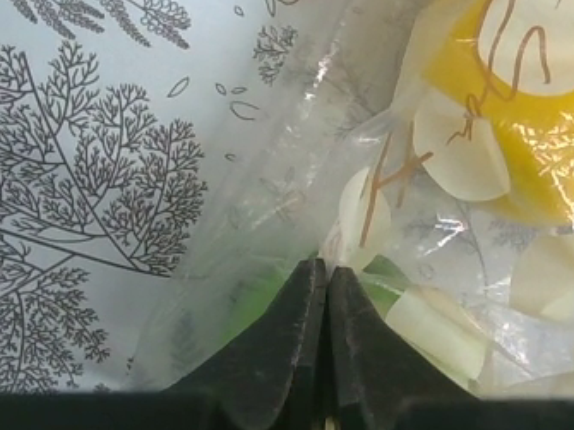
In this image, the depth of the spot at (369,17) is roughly 20 cm.
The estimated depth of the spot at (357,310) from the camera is 11 cm.
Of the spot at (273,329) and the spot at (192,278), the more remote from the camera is the spot at (192,278).
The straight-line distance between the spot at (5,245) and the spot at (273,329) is 11 cm.
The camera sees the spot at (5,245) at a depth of 18 cm.
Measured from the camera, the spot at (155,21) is 18 cm away.
